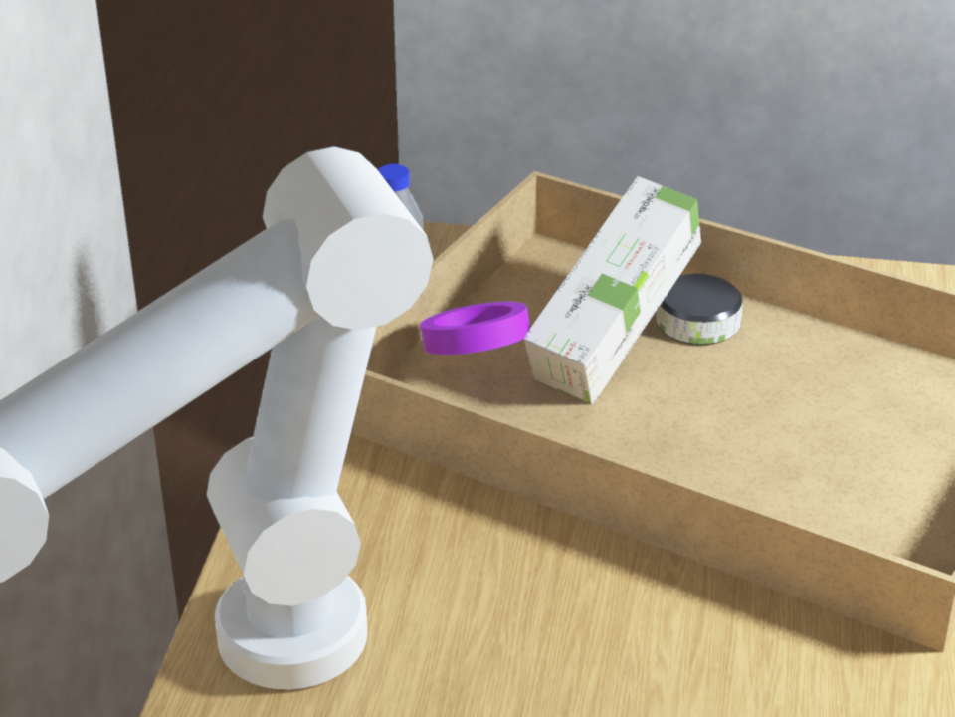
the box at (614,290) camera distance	1.7 m
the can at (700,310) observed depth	1.8 m
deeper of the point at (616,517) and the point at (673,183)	the point at (673,183)
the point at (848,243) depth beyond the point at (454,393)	0.5 m
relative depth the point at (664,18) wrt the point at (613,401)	0.4 m
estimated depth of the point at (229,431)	2.9 m
